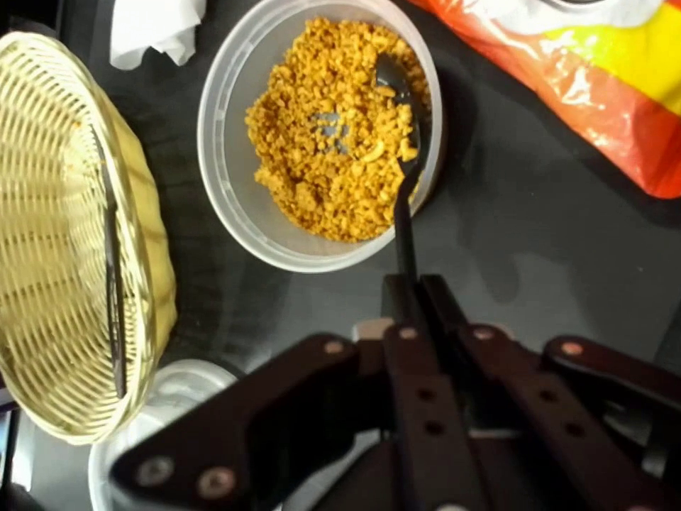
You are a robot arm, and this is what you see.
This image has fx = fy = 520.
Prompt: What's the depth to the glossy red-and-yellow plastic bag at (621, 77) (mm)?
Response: 160

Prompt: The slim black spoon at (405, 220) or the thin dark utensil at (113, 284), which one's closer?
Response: slim black spoon

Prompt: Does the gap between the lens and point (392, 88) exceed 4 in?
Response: yes

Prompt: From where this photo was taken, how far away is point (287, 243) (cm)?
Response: 22.6

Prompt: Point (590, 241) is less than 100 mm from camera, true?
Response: no

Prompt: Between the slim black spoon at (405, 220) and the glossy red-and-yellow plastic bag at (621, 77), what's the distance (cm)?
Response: 7.8

